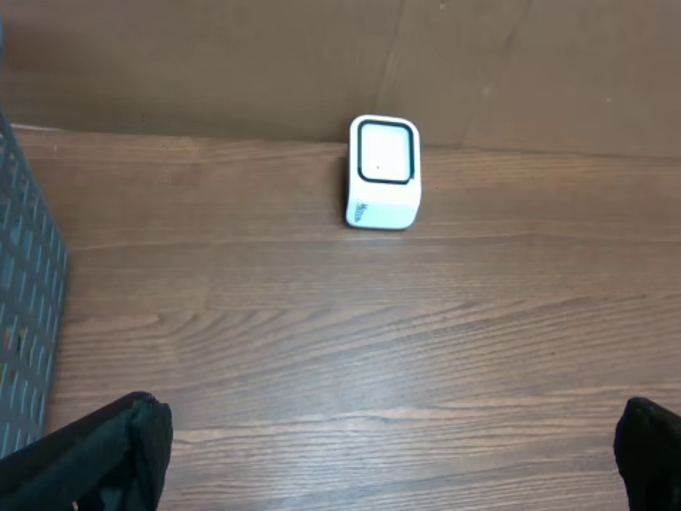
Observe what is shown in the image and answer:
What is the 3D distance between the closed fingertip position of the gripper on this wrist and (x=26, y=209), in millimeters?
394

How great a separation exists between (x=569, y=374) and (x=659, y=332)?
0.164m

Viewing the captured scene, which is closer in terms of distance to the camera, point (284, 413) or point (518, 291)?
point (284, 413)

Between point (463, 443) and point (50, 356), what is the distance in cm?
41.0

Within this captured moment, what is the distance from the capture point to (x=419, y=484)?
46.3 centimetres

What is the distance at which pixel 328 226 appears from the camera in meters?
0.600

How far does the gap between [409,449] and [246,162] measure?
16.24 inches

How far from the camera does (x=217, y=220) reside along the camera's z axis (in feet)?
1.912

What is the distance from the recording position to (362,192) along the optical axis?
1.821ft

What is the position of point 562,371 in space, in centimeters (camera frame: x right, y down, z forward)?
(27.4, 14.3, 54.3)

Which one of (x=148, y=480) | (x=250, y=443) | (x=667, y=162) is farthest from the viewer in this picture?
(x=667, y=162)

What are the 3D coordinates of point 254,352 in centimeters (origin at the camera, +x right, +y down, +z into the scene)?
(-9.1, 10.5, 50.9)

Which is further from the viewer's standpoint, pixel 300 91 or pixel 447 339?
pixel 300 91

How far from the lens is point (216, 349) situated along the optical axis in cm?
50.6

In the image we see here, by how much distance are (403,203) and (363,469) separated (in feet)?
0.991

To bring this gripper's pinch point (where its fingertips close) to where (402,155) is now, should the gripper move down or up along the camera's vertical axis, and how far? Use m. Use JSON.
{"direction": "up", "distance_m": 0.159}

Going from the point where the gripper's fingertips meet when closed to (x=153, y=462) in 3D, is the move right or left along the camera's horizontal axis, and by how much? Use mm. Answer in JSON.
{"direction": "left", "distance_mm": 47}

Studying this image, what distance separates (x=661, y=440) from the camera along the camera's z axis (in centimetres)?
7.4

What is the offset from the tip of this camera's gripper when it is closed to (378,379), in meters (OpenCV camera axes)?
(0.034, 0.104, 0.417)

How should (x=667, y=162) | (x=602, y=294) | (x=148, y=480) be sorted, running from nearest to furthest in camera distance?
(x=148, y=480), (x=602, y=294), (x=667, y=162)

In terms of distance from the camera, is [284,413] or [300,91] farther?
[300,91]

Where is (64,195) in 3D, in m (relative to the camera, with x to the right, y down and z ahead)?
(-0.323, -0.071, 0.573)

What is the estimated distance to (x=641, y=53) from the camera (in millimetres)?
562

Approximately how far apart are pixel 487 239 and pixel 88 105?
1.778ft

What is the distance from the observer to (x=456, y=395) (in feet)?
1.681

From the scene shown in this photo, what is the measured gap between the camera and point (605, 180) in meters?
0.713

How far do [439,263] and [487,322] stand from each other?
0.098 m
